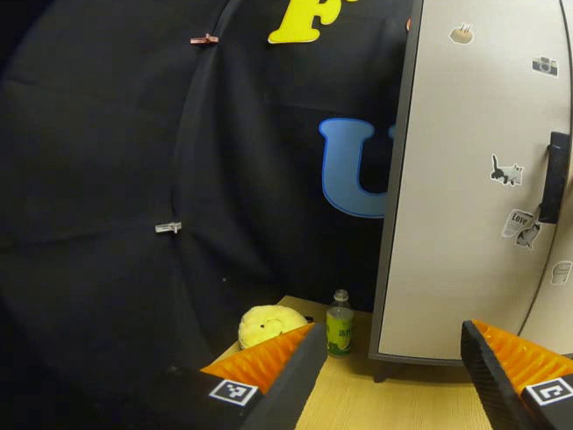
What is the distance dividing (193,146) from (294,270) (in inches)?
22.69

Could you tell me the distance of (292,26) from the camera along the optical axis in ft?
2.445

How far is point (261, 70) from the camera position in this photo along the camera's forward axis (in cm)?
80.9

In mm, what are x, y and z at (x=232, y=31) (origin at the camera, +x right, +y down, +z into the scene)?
(-267, -711, 803)

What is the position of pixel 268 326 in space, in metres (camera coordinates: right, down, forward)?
(-0.058, 0.283, 0.598)

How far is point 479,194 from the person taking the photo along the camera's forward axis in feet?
1.053

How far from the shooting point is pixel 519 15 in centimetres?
21.7

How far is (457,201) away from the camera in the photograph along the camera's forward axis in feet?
1.109

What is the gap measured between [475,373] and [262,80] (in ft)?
3.076

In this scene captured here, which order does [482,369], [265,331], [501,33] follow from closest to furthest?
[482,369] < [501,33] < [265,331]

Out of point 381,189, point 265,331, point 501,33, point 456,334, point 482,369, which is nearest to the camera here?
point 482,369

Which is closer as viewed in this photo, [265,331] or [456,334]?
[456,334]

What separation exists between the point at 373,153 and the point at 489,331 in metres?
0.687

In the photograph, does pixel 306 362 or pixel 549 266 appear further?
pixel 549 266

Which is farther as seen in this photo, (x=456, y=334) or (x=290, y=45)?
(x=290, y=45)

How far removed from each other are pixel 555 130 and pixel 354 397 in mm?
680

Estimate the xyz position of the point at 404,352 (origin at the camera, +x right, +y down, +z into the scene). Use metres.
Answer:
(0.191, 0.295, 0.430)

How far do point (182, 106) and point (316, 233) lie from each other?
653 mm

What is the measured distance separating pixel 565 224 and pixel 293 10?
1.042 metres

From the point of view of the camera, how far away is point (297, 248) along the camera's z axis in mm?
899

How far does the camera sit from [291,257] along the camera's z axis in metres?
0.918

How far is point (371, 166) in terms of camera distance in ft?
2.405

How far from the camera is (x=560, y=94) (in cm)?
22.3
